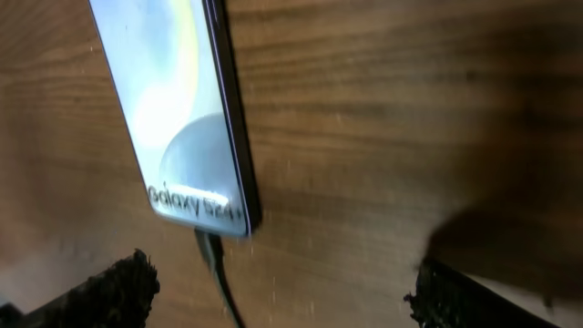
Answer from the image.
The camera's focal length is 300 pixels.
Query: Depth estimate for point (525, 121), please. A rough figure will do.
Result: The camera is 7 cm from point (525, 121).
Query: For the log: distance between point (465, 199) and point (47, 151)? A rough figure will do.
Result: Estimated: 29 cm.
Query: Can you tell me which is farther away, point (189, 213) or point (134, 196)?
Result: Point (134, 196) lies farther out.
Query: Depth to point (107, 283), please. A rough figure will do.
Result: It's roughly 7 cm from the lens.
Query: Which one is farther, camera-wise: point (465, 199) or point (352, 303)?
Result: Point (352, 303) sits farther back.
